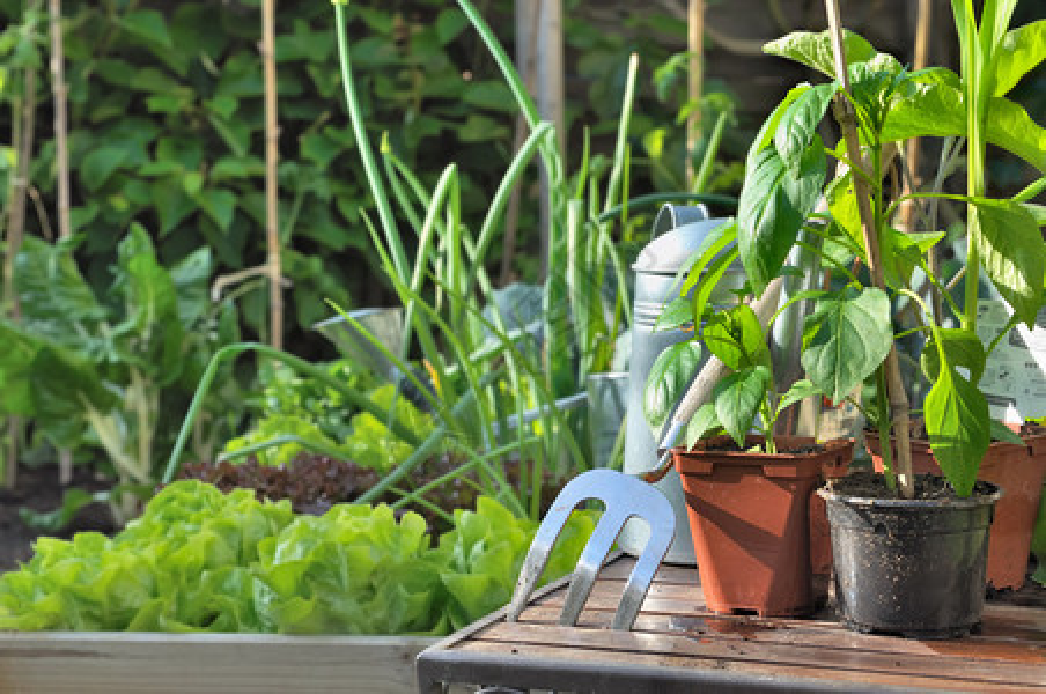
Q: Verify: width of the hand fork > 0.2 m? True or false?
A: False
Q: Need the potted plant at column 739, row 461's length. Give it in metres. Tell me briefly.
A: Along its longest axis, the potted plant at column 739, row 461 measures 0.25 m.
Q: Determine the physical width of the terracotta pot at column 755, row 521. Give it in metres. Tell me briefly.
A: The real width of the terracotta pot at column 755, row 521 is roughly 0.12 m.
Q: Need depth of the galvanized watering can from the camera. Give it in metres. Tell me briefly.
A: From the viewpoint of this photo, the galvanized watering can is 1.71 m away.
